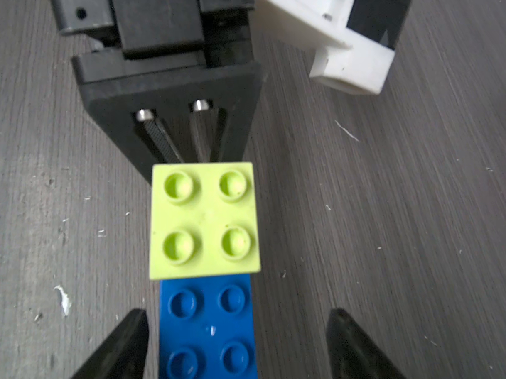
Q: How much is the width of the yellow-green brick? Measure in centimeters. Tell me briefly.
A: Something like 3.2 cm.
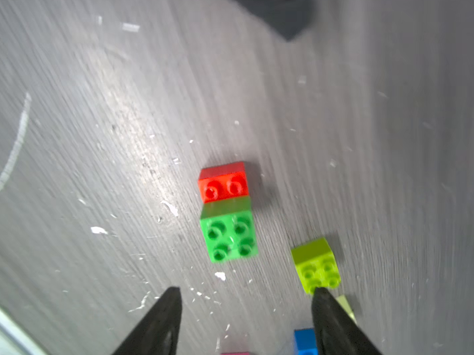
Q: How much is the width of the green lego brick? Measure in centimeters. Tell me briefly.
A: Something like 3.1 cm.
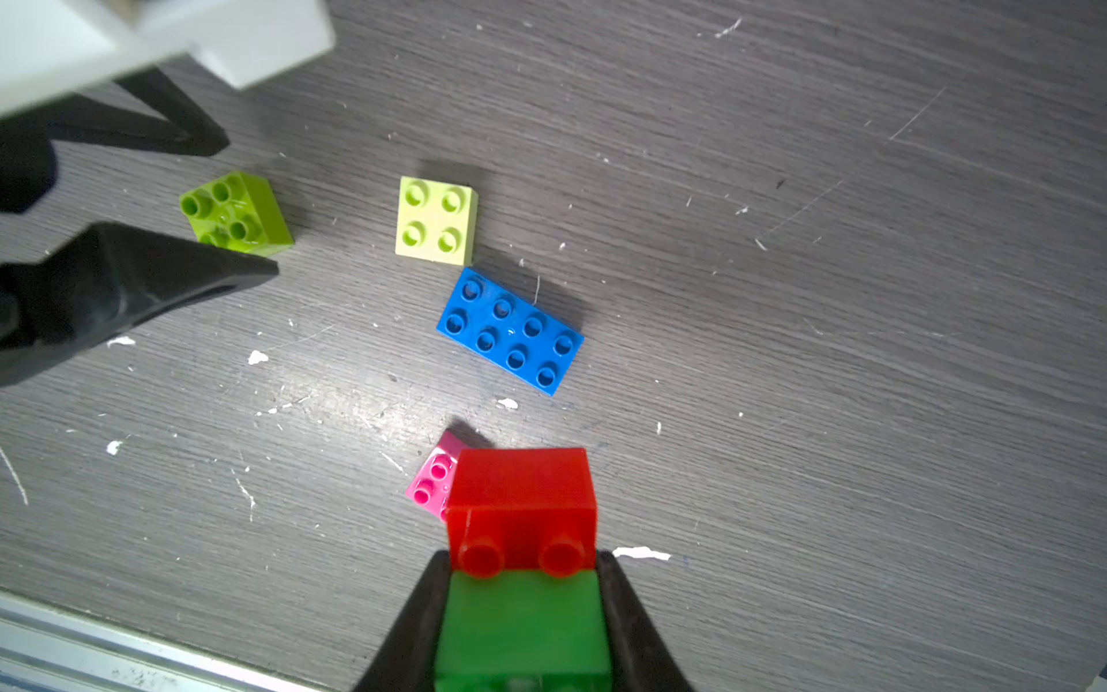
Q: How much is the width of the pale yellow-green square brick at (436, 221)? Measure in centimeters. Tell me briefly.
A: Something like 3.5 cm.
